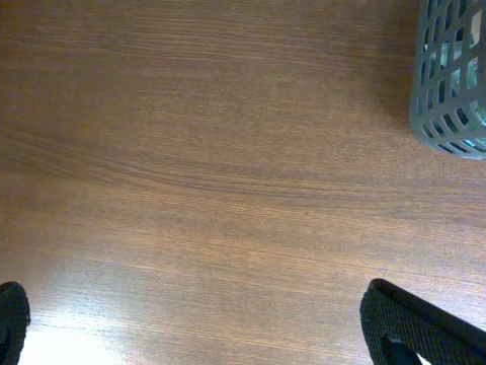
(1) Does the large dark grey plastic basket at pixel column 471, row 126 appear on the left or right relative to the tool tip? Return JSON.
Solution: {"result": "right"}
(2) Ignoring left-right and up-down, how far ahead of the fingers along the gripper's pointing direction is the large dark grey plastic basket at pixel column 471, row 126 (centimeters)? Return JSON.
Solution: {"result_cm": 17.8}
